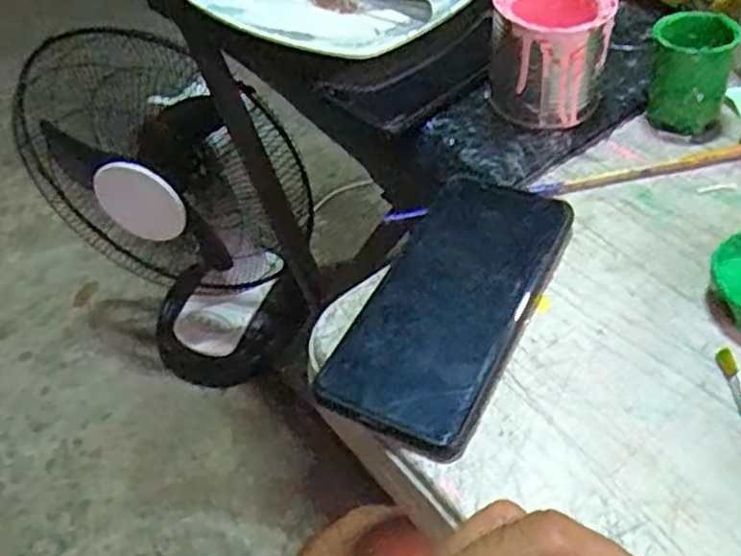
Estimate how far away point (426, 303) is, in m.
0.363
